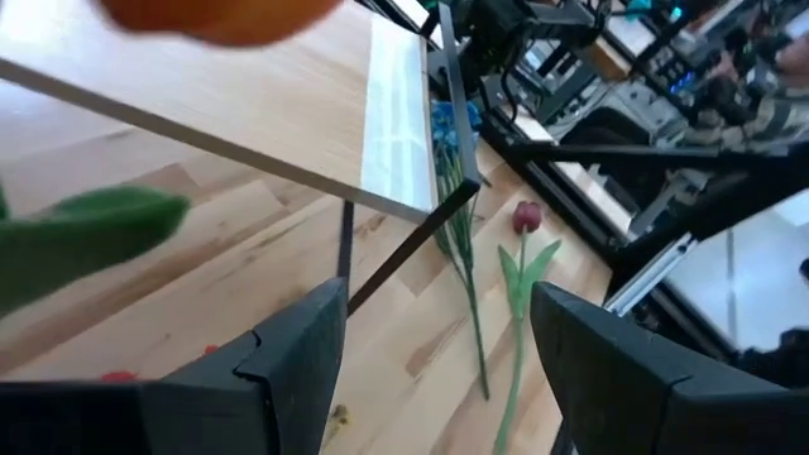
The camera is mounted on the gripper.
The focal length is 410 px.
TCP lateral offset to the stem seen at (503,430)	7.4 cm to the right
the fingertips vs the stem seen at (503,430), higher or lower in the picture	higher
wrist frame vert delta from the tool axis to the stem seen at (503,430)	23.0 cm down
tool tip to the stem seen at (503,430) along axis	17.9 cm
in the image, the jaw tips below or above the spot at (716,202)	below
